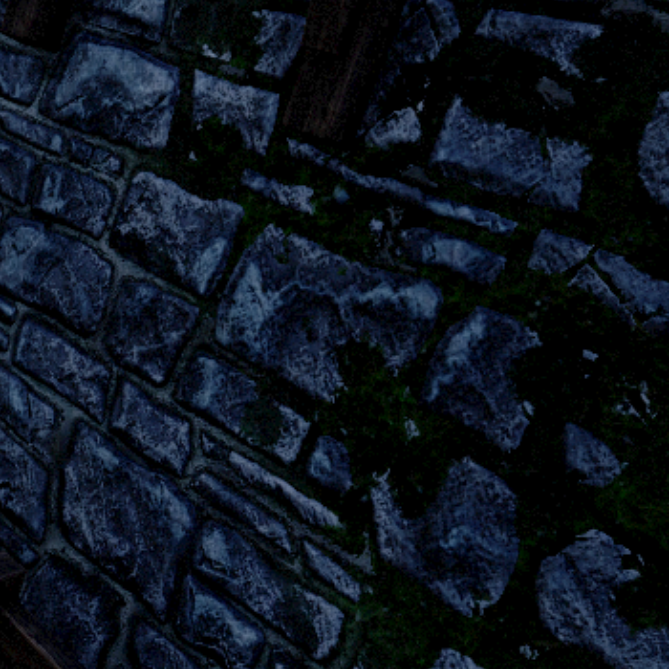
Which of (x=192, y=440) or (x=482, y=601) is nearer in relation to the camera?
(x=482, y=601)

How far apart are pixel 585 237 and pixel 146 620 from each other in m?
2.32

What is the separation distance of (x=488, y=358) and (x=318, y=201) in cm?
85

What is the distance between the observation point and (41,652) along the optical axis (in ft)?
8.03

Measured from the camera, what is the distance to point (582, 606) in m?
1.75

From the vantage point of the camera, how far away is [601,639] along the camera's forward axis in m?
1.72

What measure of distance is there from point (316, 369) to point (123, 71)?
1628 mm

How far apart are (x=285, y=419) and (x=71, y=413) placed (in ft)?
3.92

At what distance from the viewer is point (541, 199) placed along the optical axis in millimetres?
1847

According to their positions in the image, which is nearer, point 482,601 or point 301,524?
point 482,601

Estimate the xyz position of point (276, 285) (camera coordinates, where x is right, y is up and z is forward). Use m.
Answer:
(-0.21, 0.18, 2.33)

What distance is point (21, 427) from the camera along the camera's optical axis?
121 inches

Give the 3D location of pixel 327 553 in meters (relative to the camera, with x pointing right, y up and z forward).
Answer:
(-0.02, -0.80, 2.19)

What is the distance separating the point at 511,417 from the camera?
1871 millimetres

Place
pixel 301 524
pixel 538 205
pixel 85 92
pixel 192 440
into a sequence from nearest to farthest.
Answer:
pixel 538 205 → pixel 301 524 → pixel 192 440 → pixel 85 92

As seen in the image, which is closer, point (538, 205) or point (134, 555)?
point (538, 205)

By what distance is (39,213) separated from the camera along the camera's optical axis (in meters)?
3.04

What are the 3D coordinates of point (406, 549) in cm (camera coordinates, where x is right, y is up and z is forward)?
(25, -73, 203)

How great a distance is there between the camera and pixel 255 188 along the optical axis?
2.40m

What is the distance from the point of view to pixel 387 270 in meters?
2.10

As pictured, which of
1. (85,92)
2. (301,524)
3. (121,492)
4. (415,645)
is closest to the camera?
(415,645)

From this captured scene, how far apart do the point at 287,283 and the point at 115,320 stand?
0.92 m

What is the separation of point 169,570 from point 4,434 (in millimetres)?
1213
